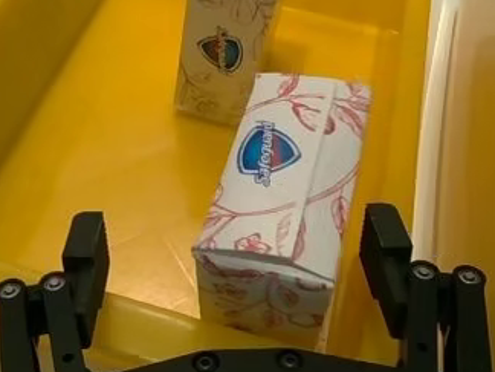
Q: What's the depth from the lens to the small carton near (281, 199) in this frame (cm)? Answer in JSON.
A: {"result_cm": 14.4}
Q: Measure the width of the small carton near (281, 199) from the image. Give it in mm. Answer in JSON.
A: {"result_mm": 32}
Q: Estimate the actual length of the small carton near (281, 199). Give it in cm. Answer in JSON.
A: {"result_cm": 7.2}
